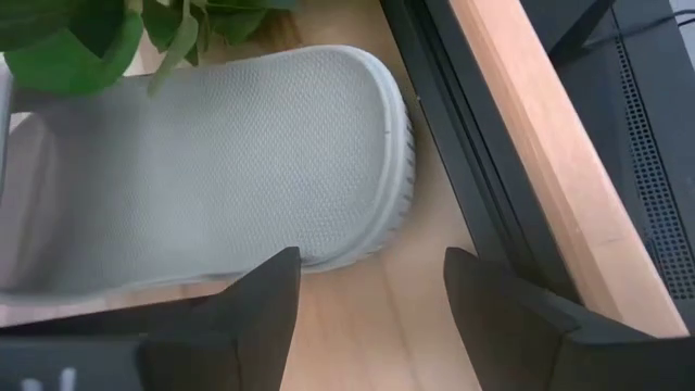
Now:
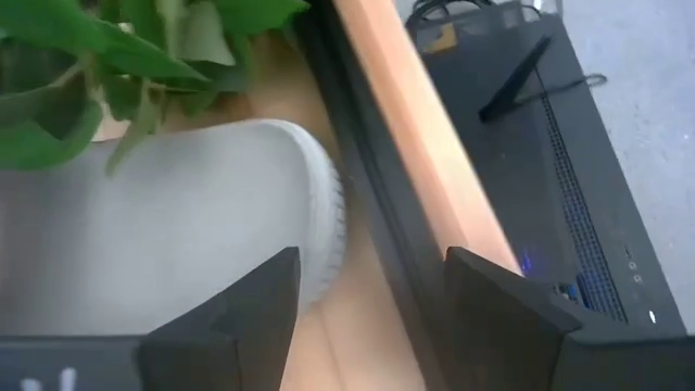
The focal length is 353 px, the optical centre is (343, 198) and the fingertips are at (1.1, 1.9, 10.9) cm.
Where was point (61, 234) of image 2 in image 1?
[101, 170]
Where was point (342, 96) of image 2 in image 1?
[409, 10]
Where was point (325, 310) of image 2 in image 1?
[386, 256]
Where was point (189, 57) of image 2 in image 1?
out of view
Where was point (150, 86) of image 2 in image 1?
[191, 1]
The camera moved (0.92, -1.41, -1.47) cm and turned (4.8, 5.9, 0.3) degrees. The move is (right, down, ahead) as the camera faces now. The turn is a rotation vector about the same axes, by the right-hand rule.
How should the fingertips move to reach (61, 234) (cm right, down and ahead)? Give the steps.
Same point in image 1: (101, 170)
Lens distortion: small
Corrected for the turn = (101, 170) rotated by (-4.8, -5.9, -0.3) degrees = (44, 200)
Shift in y = 200 − 234 = -34 px
Pixels from centre = 200 − 198 = 2 px
Depth = (focal length × move down − pixels from centre × move ahead) ÷ shift = (353 × (-1.41) − 2 × (-1.47)) ÷ (-34) = (-497.73 − (-2.94)) ÷ (-34) = -494.79 ÷ (-34) = 14.6 cm
Right of the camera = (x − centre x) × depth ÷ focal length = (61 − 343) × 14.6 ÷ 353 = -11.7 cm
Down from the camera = (y − centre y) × depth ÷ focal length = (234 − 198) × 14.6 ÷ 353 = 1.5 cm
Offset = (right, down, depth) − fingertips = (-11.7, 1.5, 14.6) − (1.1, 1.9, 10.9) = (-12.8, -0.4, 3.7) cm
Between the fingers? no
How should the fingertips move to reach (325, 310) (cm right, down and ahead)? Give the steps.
Same point in image 1: (386, 256)
Lens distortion: small
Corrected for the turn = (386, 256) rotated by (-4.8, -5.9, -0.3) degrees = (350, 286)
Shift in x = 350 − 325 = 25 px
Pixels from centre = 350 − 343 = 7 px
Depth = (focal length × move right − pixels from centre × move ahead) ÷ shift = (353 × 0.92 − 7 × (-1.47)) ÷ 25 = (324.76 − (-10.29)) ÷ 25 = 335.05 ÷ 25 = 13.4 cm
Right of the camera = (x − centre x) × depth ÷ focal length = (325 − 343) × 13.4 ÷ 353 = -0.7 cm
Down from the camera = (y − centre y) × depth ÷ focal length = (310 − 198) × 13.4 ÷ 353 = 4.3 cm
Offset = (right, down, depth) − fingertips = (-0.7, 4.3, 13.4) − (1.1, 1.9, 10.9) = (-1.8, 2.4, 2.5) cm
Between the fingers? no
